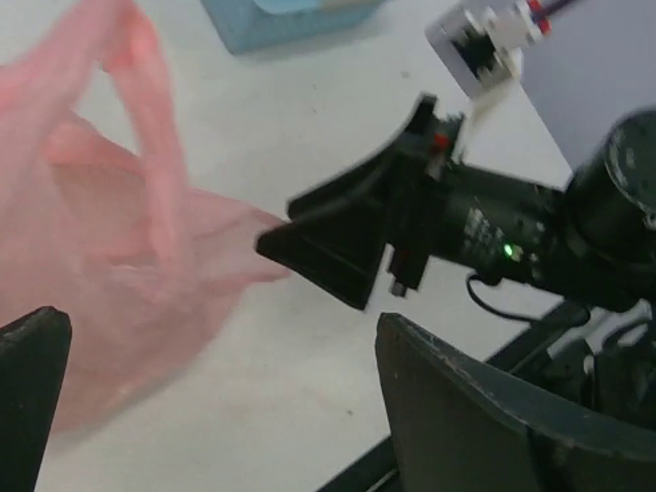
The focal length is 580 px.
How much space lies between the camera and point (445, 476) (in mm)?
101

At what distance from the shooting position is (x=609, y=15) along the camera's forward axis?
2.432 feet

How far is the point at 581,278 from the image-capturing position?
0.32 m

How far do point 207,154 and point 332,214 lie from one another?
0.789 feet

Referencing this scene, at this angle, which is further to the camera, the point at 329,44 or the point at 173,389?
the point at 329,44

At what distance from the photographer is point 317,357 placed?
52.7 cm

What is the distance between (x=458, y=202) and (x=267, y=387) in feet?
0.85

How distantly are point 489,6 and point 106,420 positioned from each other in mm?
724

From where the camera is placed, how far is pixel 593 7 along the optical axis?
0.75m

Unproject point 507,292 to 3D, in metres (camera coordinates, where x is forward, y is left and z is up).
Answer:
(0.674, -0.194, -0.051)

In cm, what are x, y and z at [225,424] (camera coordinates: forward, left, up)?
(46.4, 8.5, -14.6)

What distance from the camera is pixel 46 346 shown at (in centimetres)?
12.5

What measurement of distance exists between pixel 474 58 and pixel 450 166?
5.4 centimetres

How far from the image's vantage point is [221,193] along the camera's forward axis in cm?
52.7

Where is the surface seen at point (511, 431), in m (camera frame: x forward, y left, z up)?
(0.079, -0.023, -0.024)

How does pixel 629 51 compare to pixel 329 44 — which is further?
pixel 629 51

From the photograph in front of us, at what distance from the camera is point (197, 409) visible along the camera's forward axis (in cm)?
45.5

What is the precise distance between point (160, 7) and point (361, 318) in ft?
1.19

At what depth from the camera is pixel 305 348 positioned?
0.52 m

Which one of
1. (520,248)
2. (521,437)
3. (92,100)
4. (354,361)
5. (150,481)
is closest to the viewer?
(521,437)

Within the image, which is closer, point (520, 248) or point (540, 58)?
point (520, 248)

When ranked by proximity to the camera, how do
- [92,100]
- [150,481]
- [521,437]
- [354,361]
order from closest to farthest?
1. [521,437]
2. [150,481]
3. [92,100]
4. [354,361]

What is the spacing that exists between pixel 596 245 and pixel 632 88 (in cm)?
55.4
